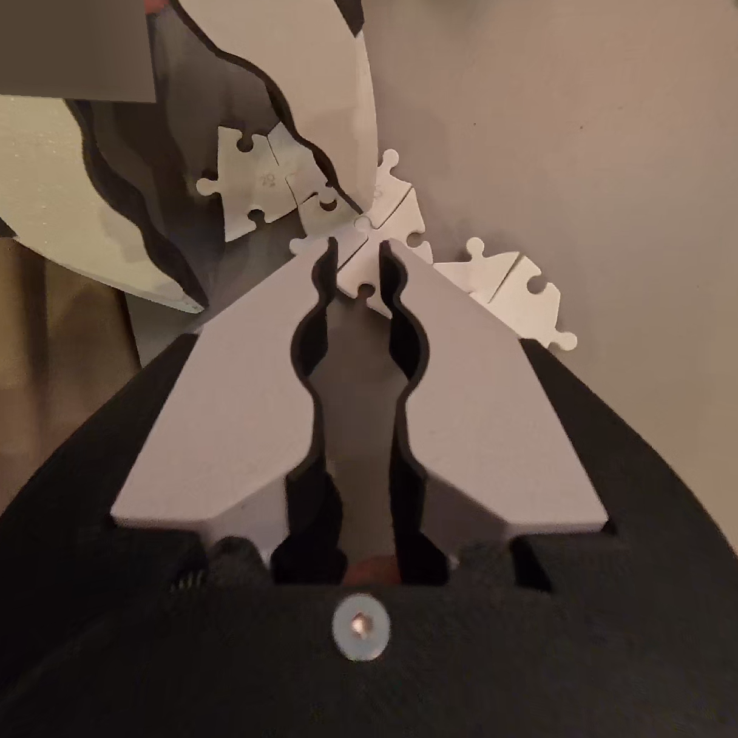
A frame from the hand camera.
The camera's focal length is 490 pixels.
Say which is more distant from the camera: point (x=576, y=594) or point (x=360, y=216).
Point (x=360, y=216) is the farther one.

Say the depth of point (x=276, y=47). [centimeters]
It's about 9.4 centimeters away.

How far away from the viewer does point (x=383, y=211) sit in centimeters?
Estimated at 15.4 centimeters.

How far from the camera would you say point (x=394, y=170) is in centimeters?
I'd estimate 15.5 centimeters.

